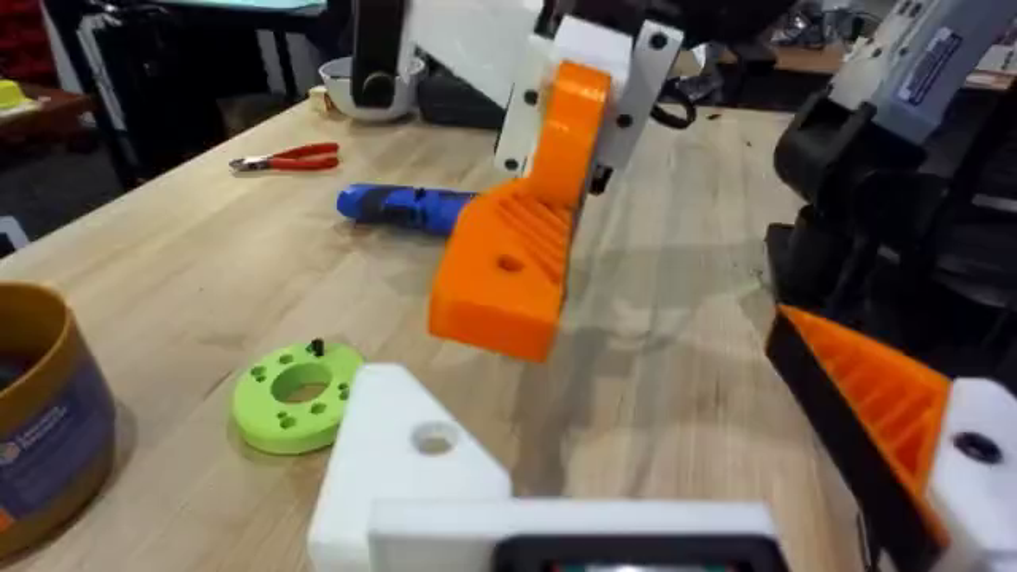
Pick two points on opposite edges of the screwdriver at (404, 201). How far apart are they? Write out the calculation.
Actual size ≈ 4.2 cm
Edge pixels: (401, 228), (406, 185)
Size in the image = √((406 − 401)² + (228 − 185)²) = 43 px
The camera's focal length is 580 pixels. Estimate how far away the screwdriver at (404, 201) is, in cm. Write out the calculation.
Depth = focal length × actual size ÷ size in the image = 580 × 4.2 ÷ 43 = 56.7 cm
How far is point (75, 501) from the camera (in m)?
0.31
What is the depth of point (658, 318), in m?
0.46
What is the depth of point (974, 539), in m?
0.14
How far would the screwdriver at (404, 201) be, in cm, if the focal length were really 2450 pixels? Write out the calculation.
Depth = focal length × actual size ÷ size in the image = 2450 × 4.2 ÷ 43 = 239.3 cm
